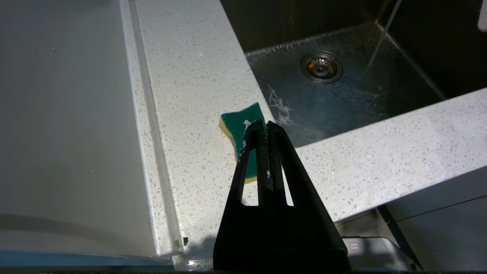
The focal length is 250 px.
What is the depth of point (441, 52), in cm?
56.9
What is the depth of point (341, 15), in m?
0.671
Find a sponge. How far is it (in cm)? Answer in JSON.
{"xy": [236, 121], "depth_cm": 31.7}
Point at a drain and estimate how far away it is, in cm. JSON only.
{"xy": [322, 67], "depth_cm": 65.5}
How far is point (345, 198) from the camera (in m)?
0.283
